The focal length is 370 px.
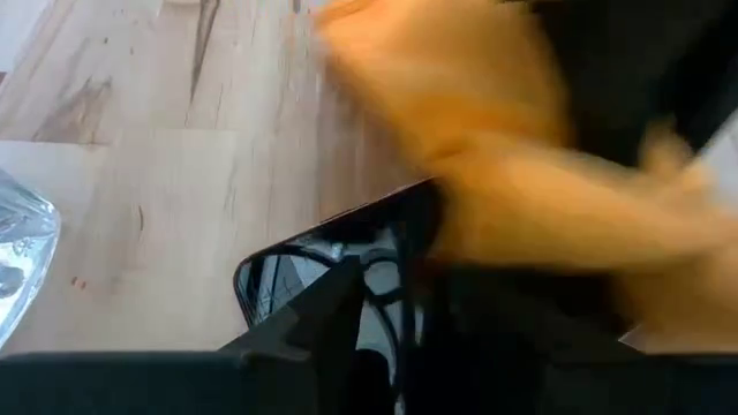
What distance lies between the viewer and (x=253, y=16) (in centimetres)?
16.5

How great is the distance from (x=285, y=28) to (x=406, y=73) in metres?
0.066

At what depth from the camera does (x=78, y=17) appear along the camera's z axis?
0.160m

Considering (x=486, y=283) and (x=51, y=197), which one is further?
(x=51, y=197)

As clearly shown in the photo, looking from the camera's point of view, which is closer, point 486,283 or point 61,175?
point 486,283

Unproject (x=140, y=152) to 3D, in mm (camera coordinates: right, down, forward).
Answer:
(-83, -21, 132)

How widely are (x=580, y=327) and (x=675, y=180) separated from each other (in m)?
0.070

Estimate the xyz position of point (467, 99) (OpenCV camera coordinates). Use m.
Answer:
(0.033, -0.039, 0.129)

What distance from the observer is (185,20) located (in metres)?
0.163

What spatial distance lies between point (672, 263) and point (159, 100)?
17.6cm

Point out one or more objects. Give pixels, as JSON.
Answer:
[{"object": "phone", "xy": [272, 278]}]

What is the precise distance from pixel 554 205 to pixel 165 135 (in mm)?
133

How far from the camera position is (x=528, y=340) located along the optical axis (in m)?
0.063

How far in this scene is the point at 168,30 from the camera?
15.9 cm

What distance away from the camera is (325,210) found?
0.131 metres

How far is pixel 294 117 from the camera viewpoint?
0.145m

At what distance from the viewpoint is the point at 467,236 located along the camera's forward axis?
110 mm
